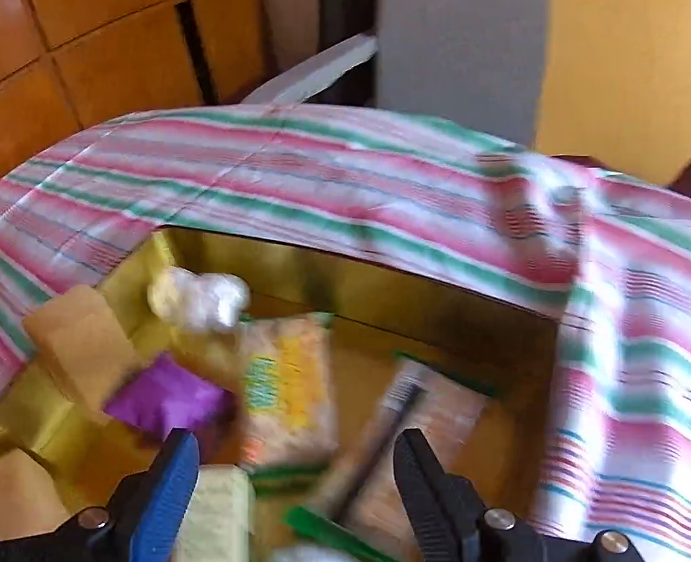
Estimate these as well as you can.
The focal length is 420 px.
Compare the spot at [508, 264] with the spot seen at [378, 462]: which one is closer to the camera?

The spot seen at [378, 462] is closer to the camera.

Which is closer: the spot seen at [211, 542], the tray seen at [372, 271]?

It's the spot seen at [211, 542].

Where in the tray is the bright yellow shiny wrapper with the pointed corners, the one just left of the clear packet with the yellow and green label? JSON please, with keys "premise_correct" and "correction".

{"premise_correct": false, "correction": "The shiny wrapper left of that packet is purple, not yellow; it's in the left part of the tray."}

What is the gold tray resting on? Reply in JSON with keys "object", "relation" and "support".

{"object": "gold tray", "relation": "on", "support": "striped cloth"}

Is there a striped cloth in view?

Yes, a cloth with pink, green and white stripes is in view.

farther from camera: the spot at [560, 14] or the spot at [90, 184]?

The spot at [560, 14] is farther.

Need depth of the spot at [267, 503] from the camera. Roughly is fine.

Looks like 176 millimeters.

